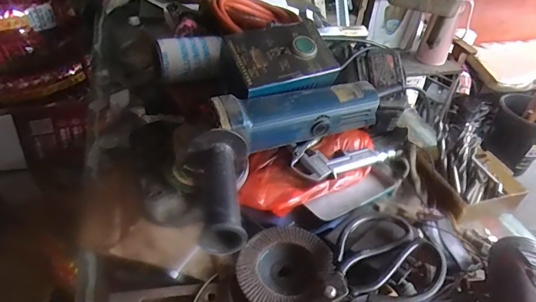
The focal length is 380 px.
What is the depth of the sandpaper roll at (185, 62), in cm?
60.2
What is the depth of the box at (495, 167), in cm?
51.2
